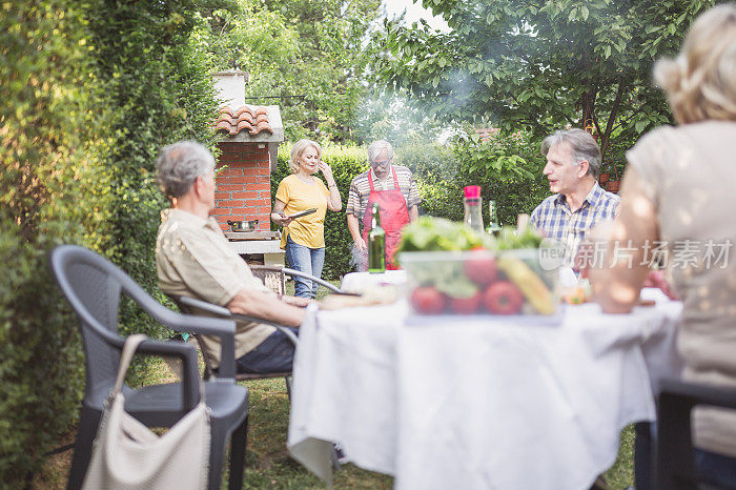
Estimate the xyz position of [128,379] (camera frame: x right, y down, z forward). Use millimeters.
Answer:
(-1416, 793, 3715)

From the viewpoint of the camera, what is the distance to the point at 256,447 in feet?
11.6

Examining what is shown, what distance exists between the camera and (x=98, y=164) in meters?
3.06

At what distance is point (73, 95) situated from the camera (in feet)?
8.69

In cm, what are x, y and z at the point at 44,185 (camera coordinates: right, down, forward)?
(-134, -25, 261)

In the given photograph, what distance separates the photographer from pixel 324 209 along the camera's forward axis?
7.06m

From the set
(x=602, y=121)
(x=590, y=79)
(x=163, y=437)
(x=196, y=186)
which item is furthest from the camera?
(x=602, y=121)

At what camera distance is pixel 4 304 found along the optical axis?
6.94ft

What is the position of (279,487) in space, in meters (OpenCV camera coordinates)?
(-0.43, 1.16, 3.02)

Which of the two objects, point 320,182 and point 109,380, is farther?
point 320,182

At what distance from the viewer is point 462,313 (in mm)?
1669

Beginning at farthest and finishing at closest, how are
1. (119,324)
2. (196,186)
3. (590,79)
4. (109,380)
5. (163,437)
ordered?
(590,79) → (119,324) → (196,186) → (109,380) → (163,437)

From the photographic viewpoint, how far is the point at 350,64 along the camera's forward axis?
23.2 m

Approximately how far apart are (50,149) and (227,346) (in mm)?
1135

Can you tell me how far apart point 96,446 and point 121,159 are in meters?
2.12

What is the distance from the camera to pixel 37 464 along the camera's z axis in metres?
2.53

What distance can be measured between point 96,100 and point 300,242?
12.8ft

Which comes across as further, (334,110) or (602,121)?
(334,110)

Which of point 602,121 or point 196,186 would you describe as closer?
point 196,186

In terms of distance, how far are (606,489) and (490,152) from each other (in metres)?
4.88

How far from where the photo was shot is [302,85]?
74.7 feet

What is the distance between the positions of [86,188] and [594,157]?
9.03 feet

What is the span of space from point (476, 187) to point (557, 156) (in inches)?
43.5
